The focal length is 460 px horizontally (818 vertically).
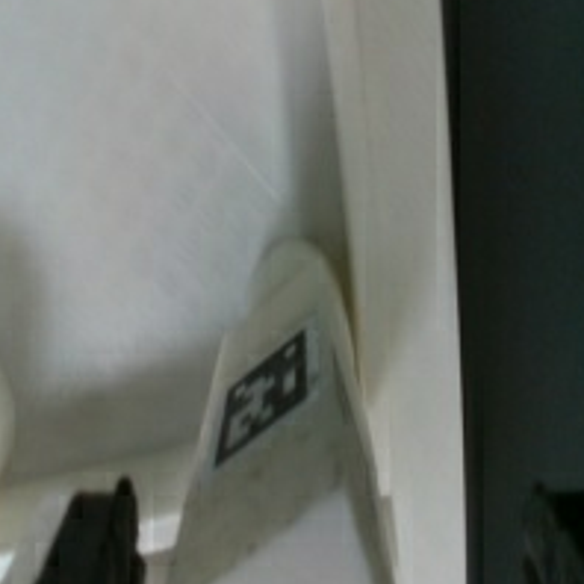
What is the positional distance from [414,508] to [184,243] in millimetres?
85

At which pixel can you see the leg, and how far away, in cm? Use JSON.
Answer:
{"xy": [269, 402], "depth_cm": 9.5}

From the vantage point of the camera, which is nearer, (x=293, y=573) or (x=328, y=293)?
(x=293, y=573)

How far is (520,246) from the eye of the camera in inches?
6.01

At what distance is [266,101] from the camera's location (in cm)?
14.3

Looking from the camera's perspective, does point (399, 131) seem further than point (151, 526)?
No

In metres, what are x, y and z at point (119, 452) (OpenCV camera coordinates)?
(-0.060, 0.031, 0.164)

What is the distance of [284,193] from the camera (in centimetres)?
14.8

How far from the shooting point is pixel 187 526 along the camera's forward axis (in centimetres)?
8.3

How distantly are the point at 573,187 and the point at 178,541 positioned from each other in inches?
5.37

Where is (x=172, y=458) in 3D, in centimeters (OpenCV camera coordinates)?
(-4.1, 3.2, 16.1)

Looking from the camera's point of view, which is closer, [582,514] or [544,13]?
[582,514]

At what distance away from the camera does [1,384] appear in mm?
159

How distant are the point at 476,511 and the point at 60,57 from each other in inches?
6.44

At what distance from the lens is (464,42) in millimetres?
141

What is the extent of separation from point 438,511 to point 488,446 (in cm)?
3.8

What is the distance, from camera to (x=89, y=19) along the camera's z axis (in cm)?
14.0

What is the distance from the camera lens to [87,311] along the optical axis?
0.510 feet
